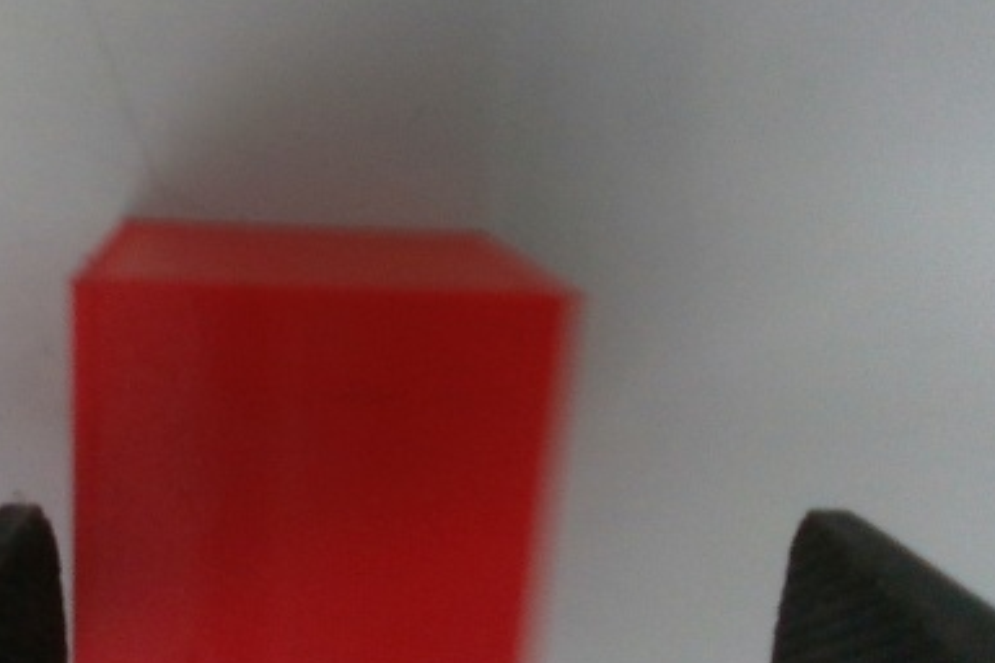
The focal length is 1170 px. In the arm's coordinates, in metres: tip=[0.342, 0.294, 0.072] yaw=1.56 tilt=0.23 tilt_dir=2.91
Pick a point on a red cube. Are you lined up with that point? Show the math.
Red cube: pixel (317, 488)
Where the gripper would land: (402, 555)
Offset right in the picture ≈ -0.009 m
Offset up in the picture ≈ 0.009 m
Picture right, in the arm's axes = (cos(yaw), sin(yaw)) = (cos(1.56), sin(1.56)) = (0.011, 1.000)
Picture up, in the arm's axes = (-sin(yaw), cos(yaw)) = (-1.000, 0.011)
Move = offset right * picture right + offset up * picture up = -0.009 * (0.011, 1.000) + 0.009 * (-1.000, 0.011) = (-0.009, -0.009) m
Target = tip + move = (0.342, 0.294) + (-0.009, -0.009) = (0.333, 0.285) m
Distance to move = sqrt((-0.009)^2 + (-0.009)^2) = 0.013 m
Lined up (within 0.02 m)? 0.013 < 0.02, so yes
